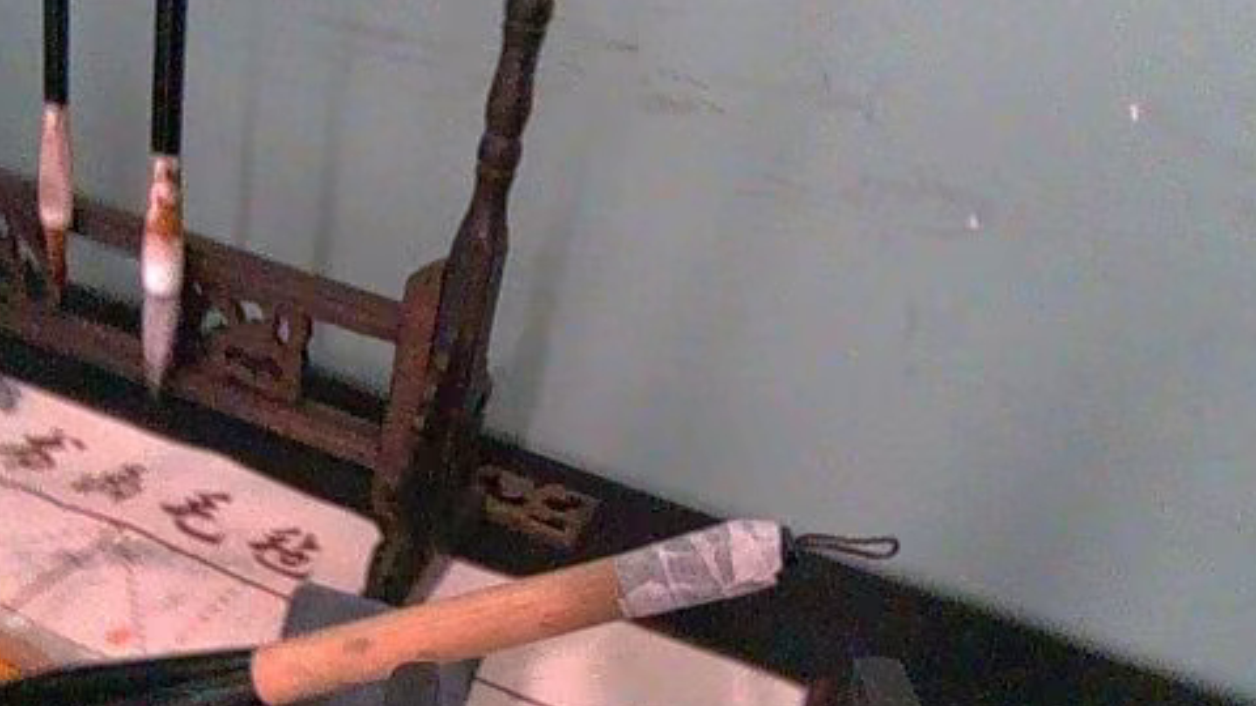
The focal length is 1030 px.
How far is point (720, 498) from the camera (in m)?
0.458
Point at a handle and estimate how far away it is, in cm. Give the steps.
Pixel: (731, 560)
Edge pixels: (254, 686), (780, 546)
Size in the image = √((780 - 254)² + (686 - 546)²) = 544 px
Real size ≈ 11.5 cm
Depth = focal length · real size / size in the image = 1030 · 11.5 / 544 = 21.8 cm
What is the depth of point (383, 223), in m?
0.454
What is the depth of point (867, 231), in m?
0.395
